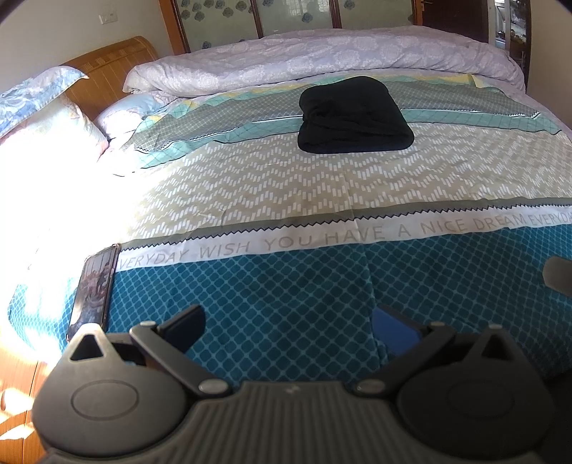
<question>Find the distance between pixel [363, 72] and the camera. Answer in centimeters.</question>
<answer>roughly 81 centimeters</answer>
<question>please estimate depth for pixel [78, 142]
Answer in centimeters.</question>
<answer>roughly 59 centimeters</answer>
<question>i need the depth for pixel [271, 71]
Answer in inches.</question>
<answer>roughly 34 inches</answer>
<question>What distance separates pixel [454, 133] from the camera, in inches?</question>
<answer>roughly 17 inches</answer>
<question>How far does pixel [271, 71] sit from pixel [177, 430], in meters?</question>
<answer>roughly 1.09 meters</answer>
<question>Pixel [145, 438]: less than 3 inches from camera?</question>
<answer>yes</answer>
